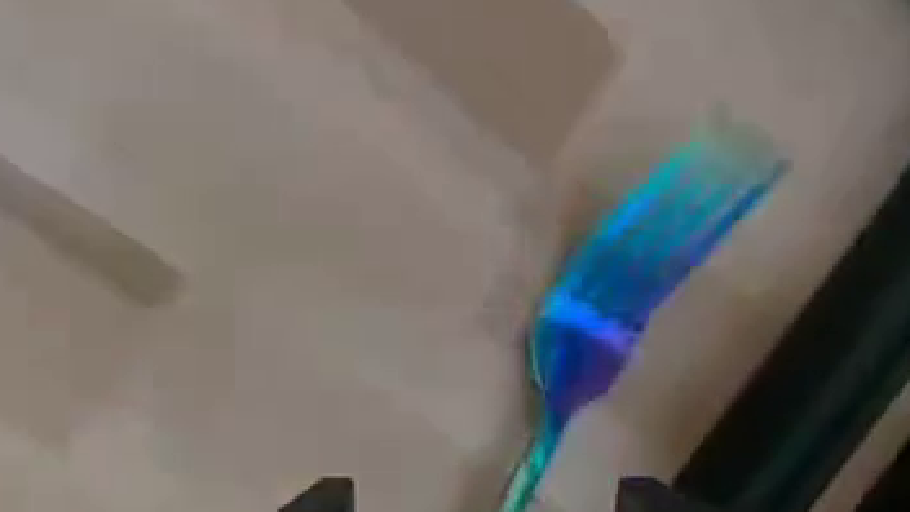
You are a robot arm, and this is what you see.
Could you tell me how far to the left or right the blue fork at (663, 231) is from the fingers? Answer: Approximately 0.05 m to the right.
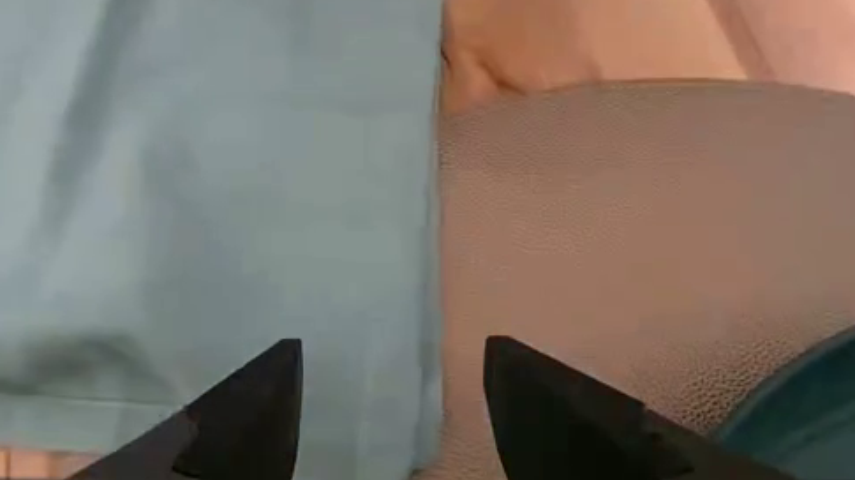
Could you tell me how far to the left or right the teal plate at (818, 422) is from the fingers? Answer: Approximately 0.11 m to the right.
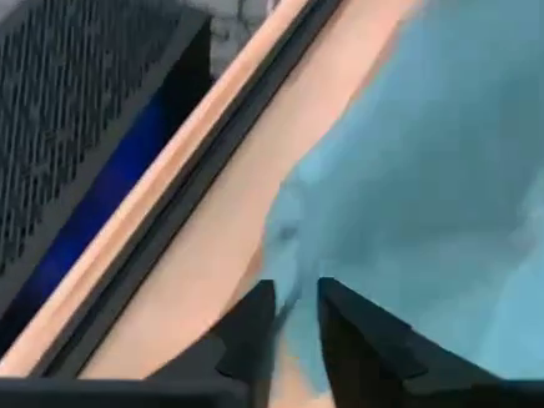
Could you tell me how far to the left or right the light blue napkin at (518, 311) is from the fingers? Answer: Approximately 0.15 m to the right.
